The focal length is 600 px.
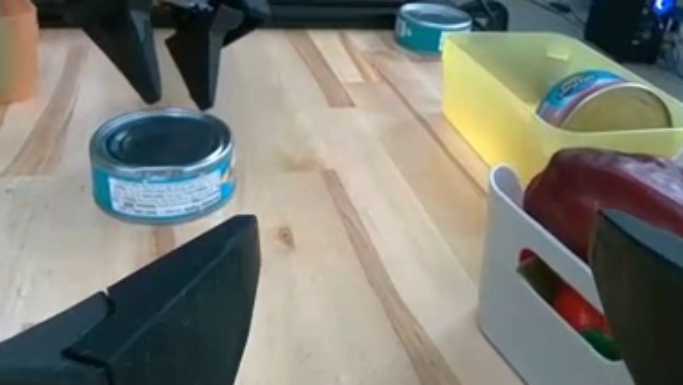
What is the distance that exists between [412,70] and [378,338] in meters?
0.360

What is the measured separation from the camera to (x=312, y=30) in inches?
26.42

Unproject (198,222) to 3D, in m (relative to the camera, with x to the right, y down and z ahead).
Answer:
(-0.083, 0.017, 0.357)

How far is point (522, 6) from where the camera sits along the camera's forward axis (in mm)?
3813

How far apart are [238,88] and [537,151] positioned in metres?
0.271

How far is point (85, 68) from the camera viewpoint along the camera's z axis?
52.7cm

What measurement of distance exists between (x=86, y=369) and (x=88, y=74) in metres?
0.513

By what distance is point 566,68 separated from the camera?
20.36 inches

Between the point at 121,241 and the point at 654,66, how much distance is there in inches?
139.84

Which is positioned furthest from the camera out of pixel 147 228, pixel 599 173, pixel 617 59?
pixel 617 59

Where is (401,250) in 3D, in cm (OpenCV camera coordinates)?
(3.6, 3.3, 35.1)

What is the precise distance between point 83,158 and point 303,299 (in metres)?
0.195

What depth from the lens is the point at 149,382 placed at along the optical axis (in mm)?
71

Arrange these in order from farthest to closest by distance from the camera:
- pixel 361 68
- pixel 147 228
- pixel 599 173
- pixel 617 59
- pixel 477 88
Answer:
1. pixel 617 59
2. pixel 361 68
3. pixel 477 88
4. pixel 147 228
5. pixel 599 173

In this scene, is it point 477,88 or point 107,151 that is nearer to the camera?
point 107,151

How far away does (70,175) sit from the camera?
38.8cm

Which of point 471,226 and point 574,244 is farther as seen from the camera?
point 471,226

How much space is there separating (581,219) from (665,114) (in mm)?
206

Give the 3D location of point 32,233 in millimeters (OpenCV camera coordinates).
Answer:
(-168, 22, 337)

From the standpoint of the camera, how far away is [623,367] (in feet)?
0.685

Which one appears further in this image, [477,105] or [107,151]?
[477,105]

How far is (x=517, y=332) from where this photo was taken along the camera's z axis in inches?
10.46

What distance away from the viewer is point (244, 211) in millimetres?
371
